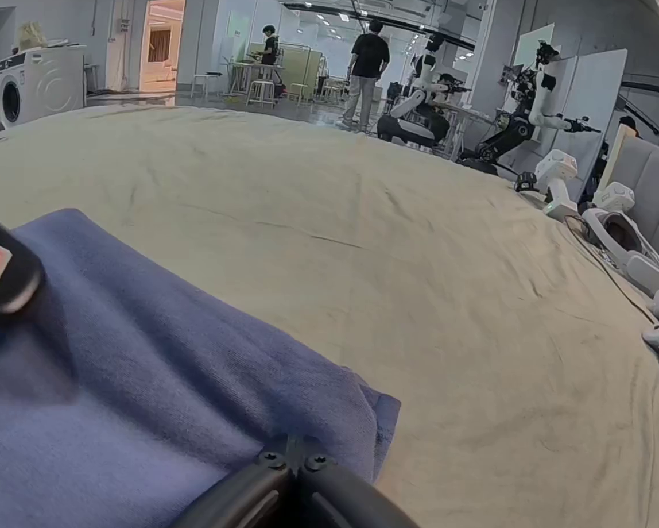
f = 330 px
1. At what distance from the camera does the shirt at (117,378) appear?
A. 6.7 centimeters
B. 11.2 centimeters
B
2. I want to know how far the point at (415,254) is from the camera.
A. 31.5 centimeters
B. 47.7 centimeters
A
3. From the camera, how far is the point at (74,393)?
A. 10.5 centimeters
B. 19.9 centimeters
A
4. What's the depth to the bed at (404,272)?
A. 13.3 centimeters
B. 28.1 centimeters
B
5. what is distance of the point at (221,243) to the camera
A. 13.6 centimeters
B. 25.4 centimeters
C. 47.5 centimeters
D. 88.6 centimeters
B
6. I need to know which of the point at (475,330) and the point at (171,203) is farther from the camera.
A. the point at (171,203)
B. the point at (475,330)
A
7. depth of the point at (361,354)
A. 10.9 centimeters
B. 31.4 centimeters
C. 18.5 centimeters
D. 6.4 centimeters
C
